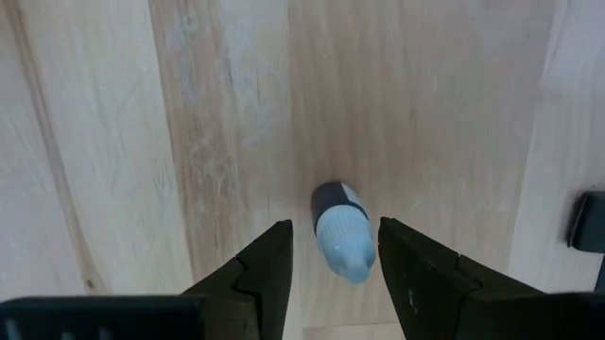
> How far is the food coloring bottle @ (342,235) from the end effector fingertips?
~19 mm.
